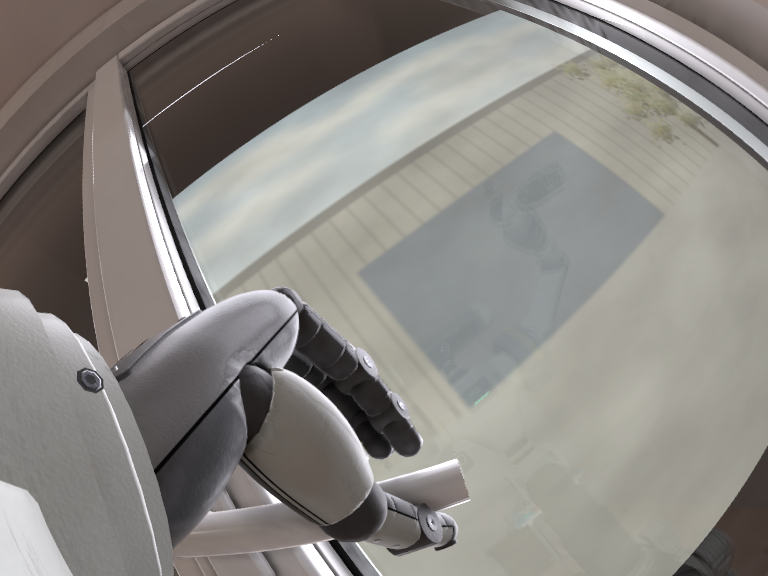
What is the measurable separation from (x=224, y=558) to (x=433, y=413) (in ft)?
5.68

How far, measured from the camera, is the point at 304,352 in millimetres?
124

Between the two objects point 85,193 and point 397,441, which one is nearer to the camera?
point 397,441

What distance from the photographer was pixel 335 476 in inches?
2.91

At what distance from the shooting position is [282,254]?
236.7cm

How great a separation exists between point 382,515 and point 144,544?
6.2 cm

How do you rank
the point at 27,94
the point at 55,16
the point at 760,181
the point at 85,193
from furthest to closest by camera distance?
1. the point at 760,181
2. the point at 55,16
3. the point at 27,94
4. the point at 85,193

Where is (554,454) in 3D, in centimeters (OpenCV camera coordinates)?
(80.6, 78.7, 155.7)

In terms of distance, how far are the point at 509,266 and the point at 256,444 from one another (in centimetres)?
209.1

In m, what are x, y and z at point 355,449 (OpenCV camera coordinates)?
(-0.006, 0.036, 0.080)

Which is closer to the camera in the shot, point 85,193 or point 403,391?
point 85,193

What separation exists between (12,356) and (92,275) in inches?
13.72

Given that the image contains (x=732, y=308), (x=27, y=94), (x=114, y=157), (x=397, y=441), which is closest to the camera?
(x=397, y=441)

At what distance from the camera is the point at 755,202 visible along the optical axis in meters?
1.82

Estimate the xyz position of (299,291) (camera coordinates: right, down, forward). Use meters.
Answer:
(-0.501, 0.021, 2.220)

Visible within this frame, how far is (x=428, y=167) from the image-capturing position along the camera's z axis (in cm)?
245.0

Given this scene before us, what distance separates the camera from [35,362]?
0.095ft

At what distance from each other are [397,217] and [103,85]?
1926 millimetres

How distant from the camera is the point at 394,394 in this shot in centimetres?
14.2

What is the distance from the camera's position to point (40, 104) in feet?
1.75

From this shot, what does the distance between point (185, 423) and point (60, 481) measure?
0.096ft

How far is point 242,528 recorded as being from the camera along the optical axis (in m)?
0.11

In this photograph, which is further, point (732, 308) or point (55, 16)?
point (732, 308)
